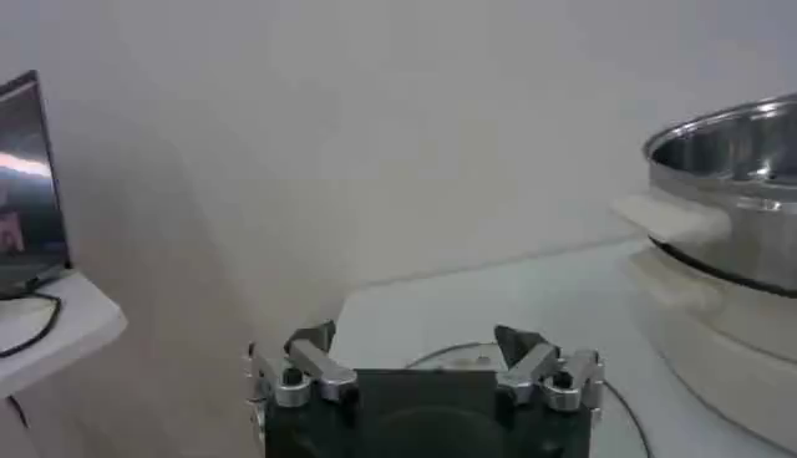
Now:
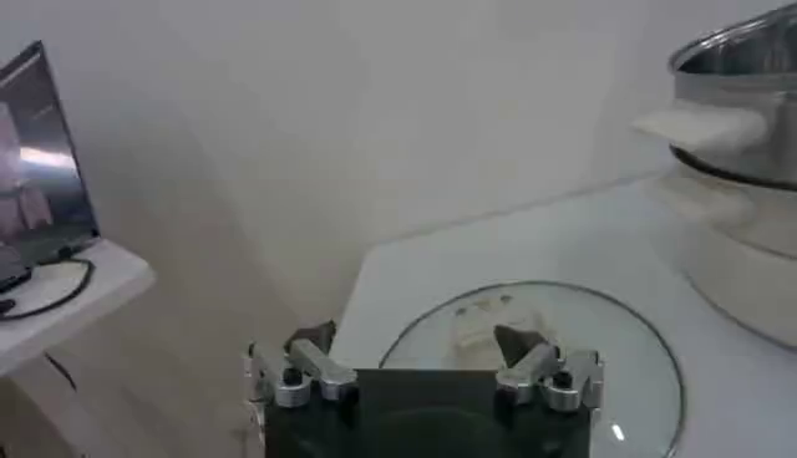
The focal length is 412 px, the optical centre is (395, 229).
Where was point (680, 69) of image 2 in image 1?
[654, 156]
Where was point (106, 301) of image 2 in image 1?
[71, 349]
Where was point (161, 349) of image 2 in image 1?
[123, 381]
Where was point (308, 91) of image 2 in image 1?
[300, 135]
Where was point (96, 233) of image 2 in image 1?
[69, 265]
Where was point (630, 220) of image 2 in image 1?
[606, 286]
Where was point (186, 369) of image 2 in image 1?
[147, 404]
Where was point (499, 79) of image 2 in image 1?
[487, 139]
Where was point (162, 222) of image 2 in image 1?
[139, 251]
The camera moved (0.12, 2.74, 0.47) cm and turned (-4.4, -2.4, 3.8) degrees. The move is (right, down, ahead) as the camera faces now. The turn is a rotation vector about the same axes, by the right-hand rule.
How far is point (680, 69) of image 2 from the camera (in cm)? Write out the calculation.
In image 1: (654, 156)
Lens distortion: small
Corrected for the turn = (654, 156) rotated by (4.4, 2.4, -3.8) degrees = (677, 102)
Parallax in y = 102 - 69 = 33 px
Pixels from centre = 102 - 229 = -127 px
Depth = (focal length * move down - pixels from centre * move ahead) / parallax = (412 * 2.74 - (-127) * 0.47) / 33 = (1128.88 - (-59.69)) / 33 = 1188.57 / 33 = 36.0 cm
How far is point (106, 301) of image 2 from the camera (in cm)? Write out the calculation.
In image 1: (71, 349)
Lens distortion: small
Corrected for the turn = (71, 349) rotated by (4.4, 2.4, -3.8) degrees = (111, 332)
Parallax in y = 332 - 301 = 31 px
Pixels from centre = 332 - 229 = 103 px
Depth = (focal length * move down - pixels from centre * move ahead) / parallax = (412 * 2.74 - 103 * 0.47) / 31 = (1128.88 - 48.41) / 31 = 1080.47 / 31 = 34.9 cm
